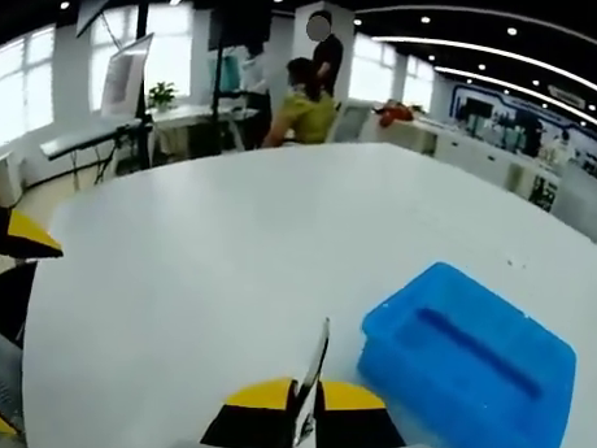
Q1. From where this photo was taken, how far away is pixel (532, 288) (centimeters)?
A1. 27.4

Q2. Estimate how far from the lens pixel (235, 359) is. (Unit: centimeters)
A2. 18.3

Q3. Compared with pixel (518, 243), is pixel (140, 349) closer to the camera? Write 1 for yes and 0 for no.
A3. 1

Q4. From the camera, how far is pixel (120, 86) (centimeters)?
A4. 59.8

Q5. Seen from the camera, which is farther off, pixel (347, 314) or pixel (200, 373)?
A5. pixel (347, 314)

